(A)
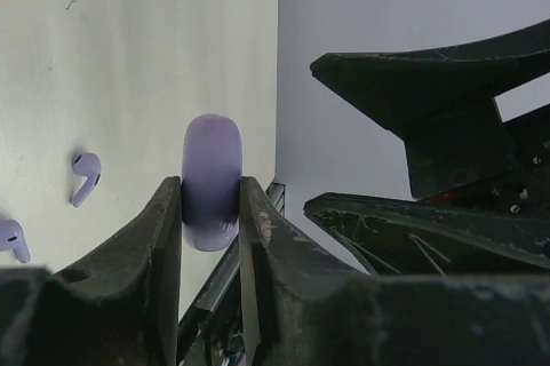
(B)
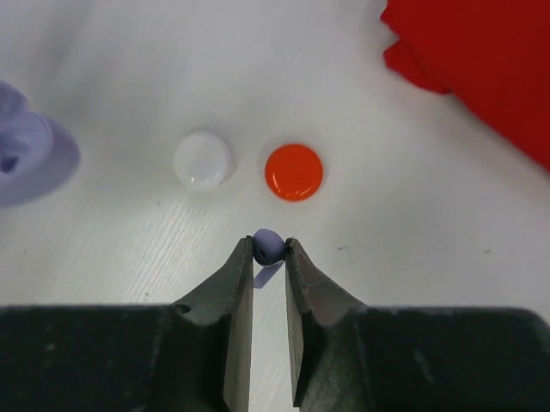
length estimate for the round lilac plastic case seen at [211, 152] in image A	4.7 centimeters
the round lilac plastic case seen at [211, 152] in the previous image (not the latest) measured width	1.8 centimeters
